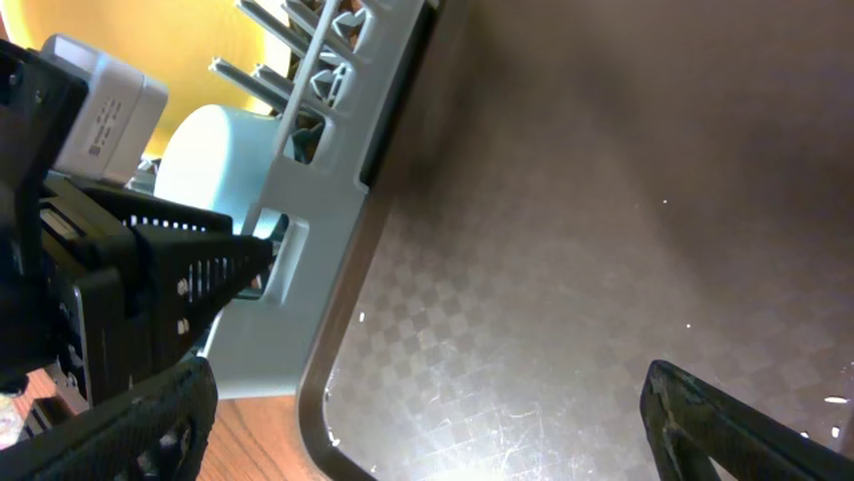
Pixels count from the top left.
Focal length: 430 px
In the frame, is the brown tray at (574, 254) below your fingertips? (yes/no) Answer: no
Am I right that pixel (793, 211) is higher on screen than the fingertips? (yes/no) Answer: yes
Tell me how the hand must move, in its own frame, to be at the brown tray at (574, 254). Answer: 89 millimeters to the right; 45 millimeters down; 160 millimeters forward
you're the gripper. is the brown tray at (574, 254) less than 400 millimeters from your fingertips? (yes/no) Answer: yes
